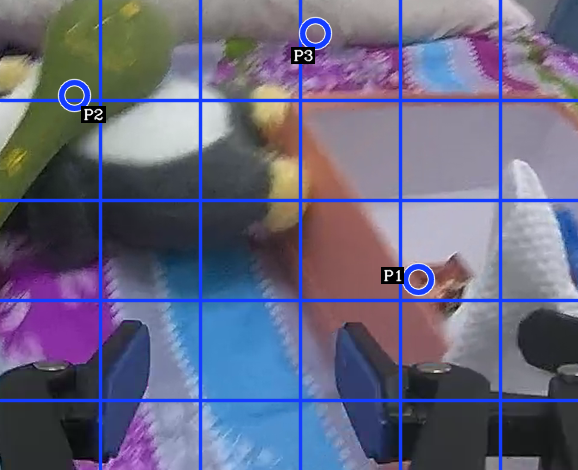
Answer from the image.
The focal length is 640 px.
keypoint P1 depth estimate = 514mm
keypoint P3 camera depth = 767mm
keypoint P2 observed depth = 429mm
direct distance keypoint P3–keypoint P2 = 414mm
